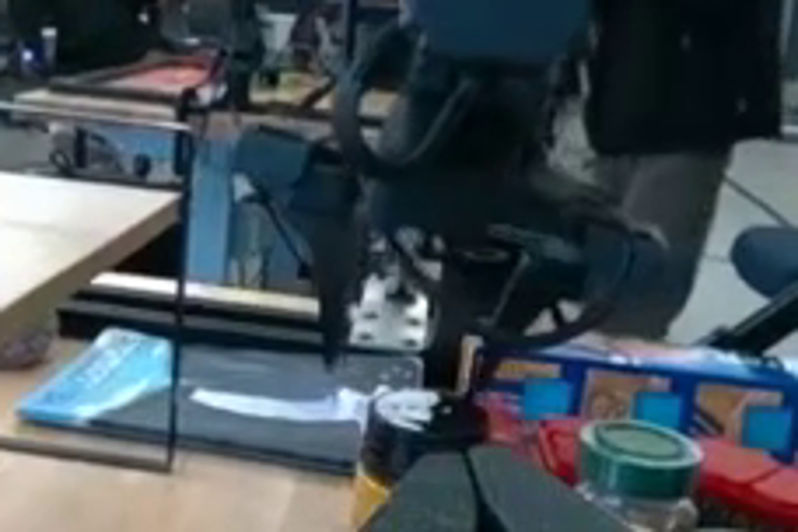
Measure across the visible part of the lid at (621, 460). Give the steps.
True size ~ 4.1 cm
Opposite edges: (579, 460), (698, 460)
Size in pixels = 698 - 579 = 119 px
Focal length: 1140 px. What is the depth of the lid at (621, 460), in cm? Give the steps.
Distance = focal length * true size / size in pixels = 1140 * 4.1 / 119 = 39.3 cm
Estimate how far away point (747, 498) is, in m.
0.44
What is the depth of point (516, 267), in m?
0.46
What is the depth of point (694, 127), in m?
2.00
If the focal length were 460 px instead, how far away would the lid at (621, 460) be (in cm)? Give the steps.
Distance = focal length * true size / size in pixels = 460 * 4.1 / 119 = 15.8 cm
